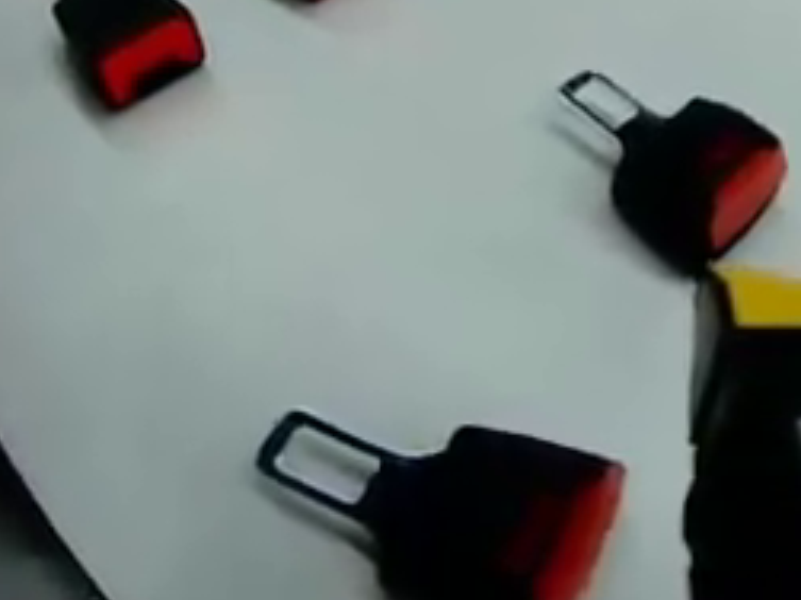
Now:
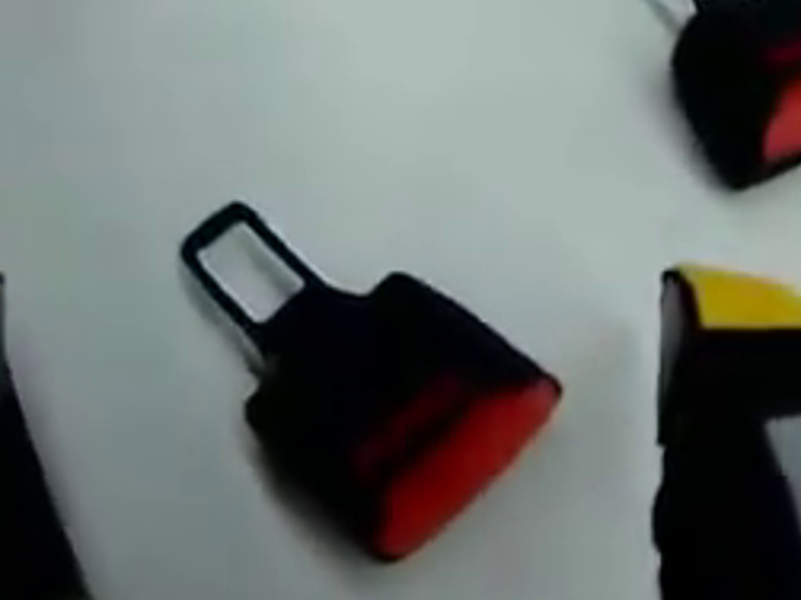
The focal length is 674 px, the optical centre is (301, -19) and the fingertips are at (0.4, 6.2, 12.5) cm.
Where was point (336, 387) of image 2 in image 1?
[454, 529]
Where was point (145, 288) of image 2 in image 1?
[228, 506]
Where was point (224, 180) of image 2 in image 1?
[265, 392]
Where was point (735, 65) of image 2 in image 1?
[671, 181]
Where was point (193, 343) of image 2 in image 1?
[292, 539]
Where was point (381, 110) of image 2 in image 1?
[380, 298]
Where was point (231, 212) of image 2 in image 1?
[290, 420]
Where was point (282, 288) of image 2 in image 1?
[359, 472]
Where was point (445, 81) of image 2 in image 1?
[424, 259]
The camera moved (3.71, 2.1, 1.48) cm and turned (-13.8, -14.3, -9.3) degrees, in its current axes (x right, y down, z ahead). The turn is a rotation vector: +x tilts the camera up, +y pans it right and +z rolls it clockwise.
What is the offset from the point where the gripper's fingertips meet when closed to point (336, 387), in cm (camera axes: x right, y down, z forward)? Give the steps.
Match in image 1: (454, 529)
Lens distortion: large, but it mostly cancels out here
Without the rotation = (454, 529) rotated by (13.8, 14.3, 9.3) degrees = (532, 354)
Disparity in x = 532 - 336 = 196 px
Pixels from centre = 532 - 301 = 231 px
Depth = (focal length · move right - pixels from centre · move ahead) / disparity = (674 · 3.71 - 231 · 1.48) / 196 = (2500.54 - 341.88) / 196 = 2158.66 / 196 = 11.0 cm
Right of the camera ≈ 0.6 cm
Down from the camera ≈ 7.6 cm
From the fingertips = (right, down, depth) - fingertips = (0.6, 7.6, 11.0) - (0.4, 6.2, 12.5) = (0.2, 1.4, -1.5) cm
Between the fingers? maybe
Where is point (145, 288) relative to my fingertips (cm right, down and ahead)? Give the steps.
Match in image 1: (228, 506)
Lens distortion: too large to triangulate
Depth ≈ 15.3 cm
Right of the camera ≈ -3.9 cm
Down from the camera ≈ 7.7 cm
From the fingertips = (right, down, depth) - fingertips = (-3.9, 7.7, 15.3) - (0.4, 6.2, 12.5) = (-4.3, 1.5, 2.8) cm
Between the fingers? no
